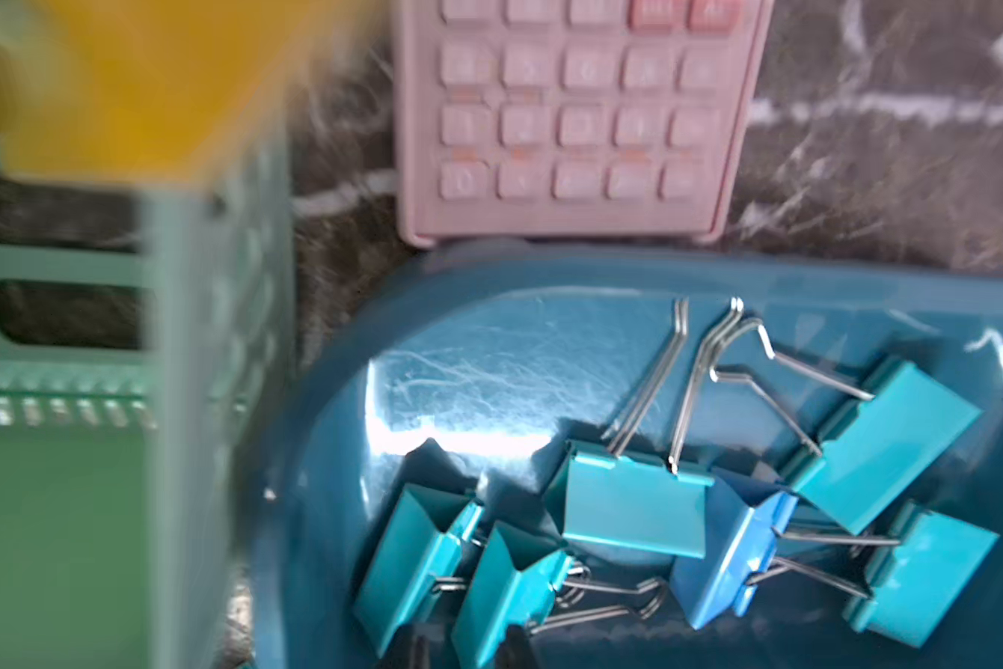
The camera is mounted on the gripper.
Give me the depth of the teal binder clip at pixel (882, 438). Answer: about 16.0 centimetres
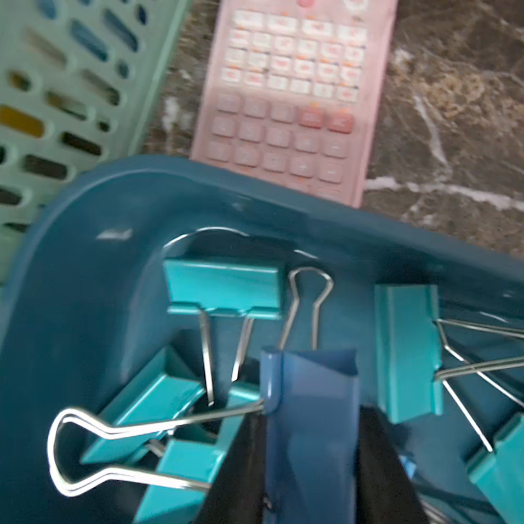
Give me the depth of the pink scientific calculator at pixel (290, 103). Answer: about 16.7 centimetres
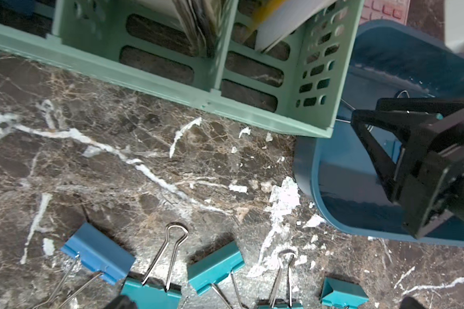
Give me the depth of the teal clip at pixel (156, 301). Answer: about 23.7 centimetres
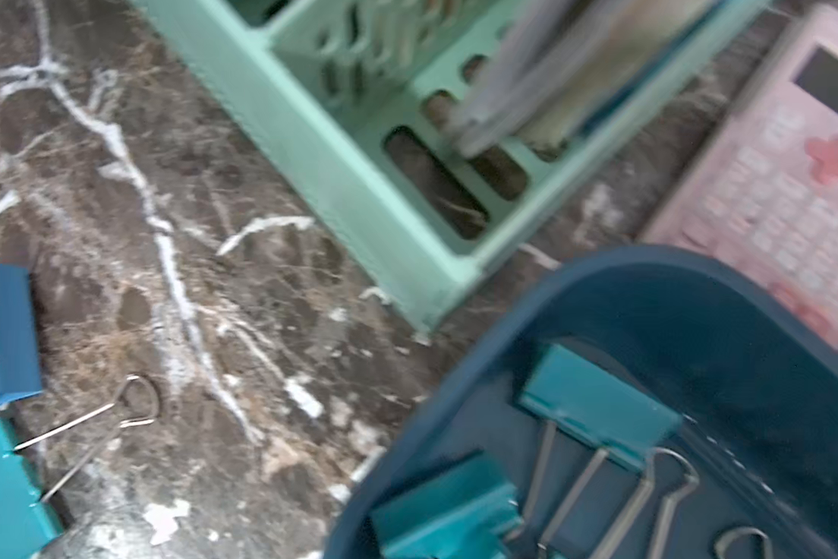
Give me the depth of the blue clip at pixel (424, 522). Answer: about 17.9 centimetres
